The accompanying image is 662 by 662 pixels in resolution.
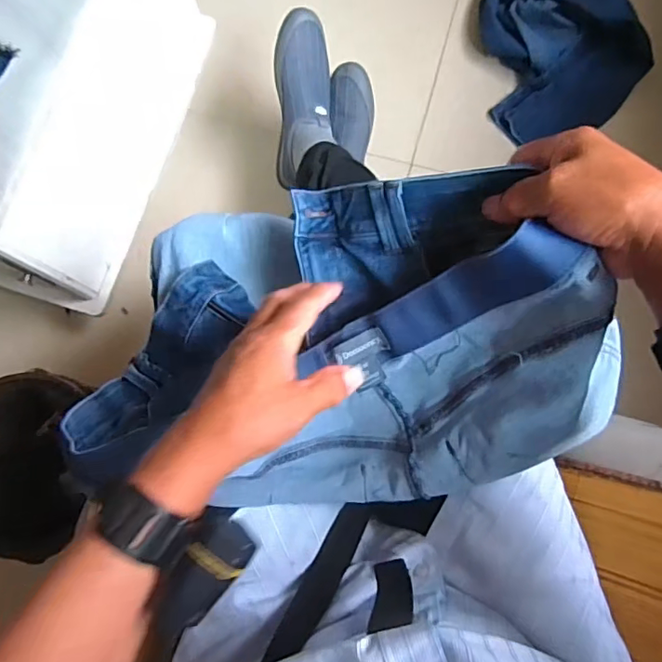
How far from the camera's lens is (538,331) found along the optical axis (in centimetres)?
38.6

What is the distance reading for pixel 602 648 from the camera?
0.42m

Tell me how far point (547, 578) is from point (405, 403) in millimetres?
189

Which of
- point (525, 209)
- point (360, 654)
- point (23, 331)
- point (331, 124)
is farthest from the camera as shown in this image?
point (23, 331)

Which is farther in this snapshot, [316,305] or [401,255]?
[401,255]

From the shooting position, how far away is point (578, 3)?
1.03 meters

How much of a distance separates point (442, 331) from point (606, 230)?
14.6cm

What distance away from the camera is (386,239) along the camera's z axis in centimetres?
45.9

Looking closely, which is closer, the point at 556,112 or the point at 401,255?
the point at 401,255

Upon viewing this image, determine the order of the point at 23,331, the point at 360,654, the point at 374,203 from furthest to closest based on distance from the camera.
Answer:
1. the point at 23,331
2. the point at 374,203
3. the point at 360,654

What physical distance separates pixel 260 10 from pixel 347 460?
109.8 centimetres

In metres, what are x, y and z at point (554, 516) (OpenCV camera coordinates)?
(0.203, 0.169, 0.476)

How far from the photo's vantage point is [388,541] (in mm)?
498

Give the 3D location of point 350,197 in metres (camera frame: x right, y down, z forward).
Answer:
(0.018, -0.116, 0.470)

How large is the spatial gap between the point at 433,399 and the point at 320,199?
209mm

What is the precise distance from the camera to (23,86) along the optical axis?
2.264ft

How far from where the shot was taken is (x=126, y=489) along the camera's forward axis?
1.061ft

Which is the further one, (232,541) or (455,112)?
(455,112)

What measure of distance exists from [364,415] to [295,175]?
0.55 m

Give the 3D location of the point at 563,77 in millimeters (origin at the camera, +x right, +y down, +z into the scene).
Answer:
(452, -490, 1052)

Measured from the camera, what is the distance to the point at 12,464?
78.6 cm

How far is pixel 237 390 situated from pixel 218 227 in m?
0.23

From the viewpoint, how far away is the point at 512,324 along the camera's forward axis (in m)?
0.40
